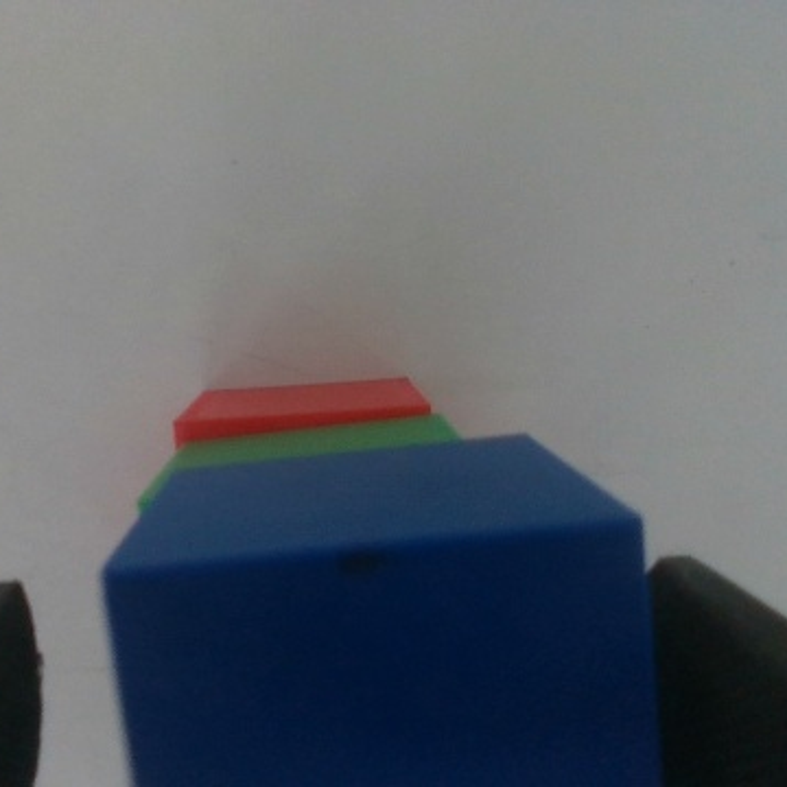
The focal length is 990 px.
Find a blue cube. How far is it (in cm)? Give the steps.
Location: (383, 619)
Opposite edges: (112, 640), (648, 605)
Span in the image = √((648 - 112)² + (640 - 605)²) = 537 px
True span ≈ 5.9 cm
Depth = focal length × true span / span in the image = 990 × 5.9 / 537 = 10.9 cm
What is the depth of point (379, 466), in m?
0.152
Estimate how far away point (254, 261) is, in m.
0.229
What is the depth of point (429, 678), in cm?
10.7
